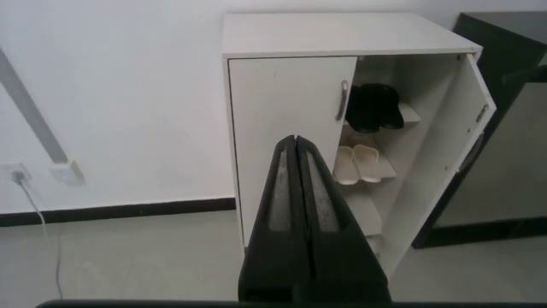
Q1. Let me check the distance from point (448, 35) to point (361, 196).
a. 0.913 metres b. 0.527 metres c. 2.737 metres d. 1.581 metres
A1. b

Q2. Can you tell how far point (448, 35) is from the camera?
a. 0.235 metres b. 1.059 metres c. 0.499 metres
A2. c

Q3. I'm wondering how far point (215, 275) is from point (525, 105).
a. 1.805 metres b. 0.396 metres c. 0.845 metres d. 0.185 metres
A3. c

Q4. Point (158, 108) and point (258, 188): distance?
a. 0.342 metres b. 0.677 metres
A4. a

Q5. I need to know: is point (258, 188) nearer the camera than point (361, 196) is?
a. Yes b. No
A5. a

